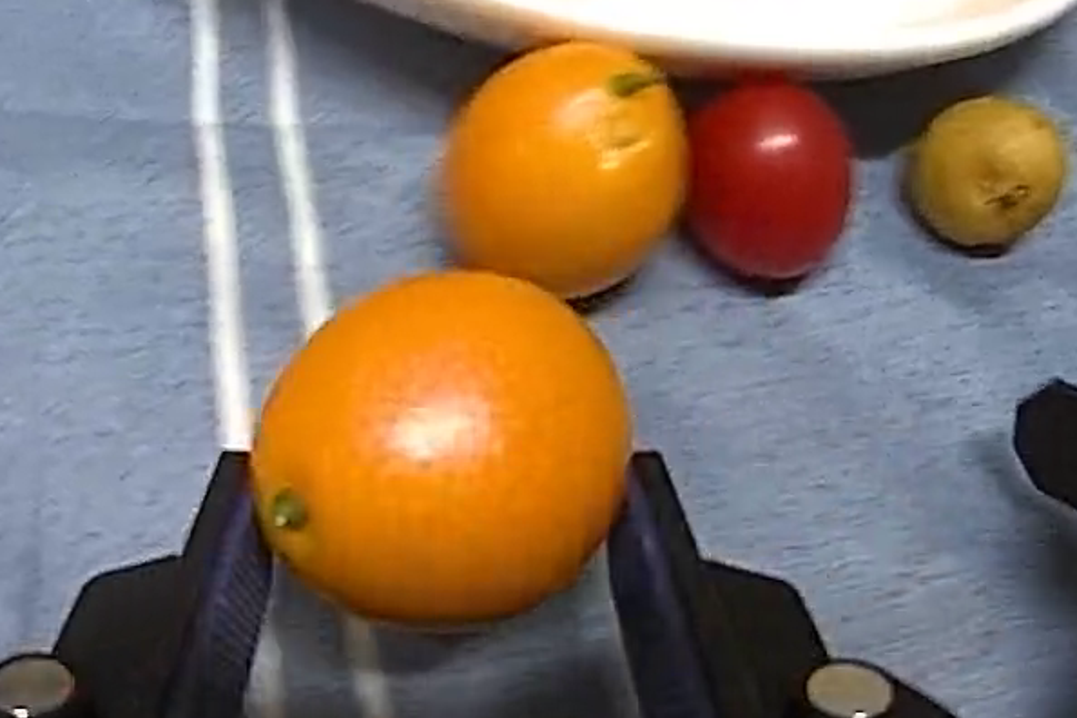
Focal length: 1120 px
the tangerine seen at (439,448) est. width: 0.04m
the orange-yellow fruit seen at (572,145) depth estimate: 0.15m
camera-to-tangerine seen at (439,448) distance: 0.10m
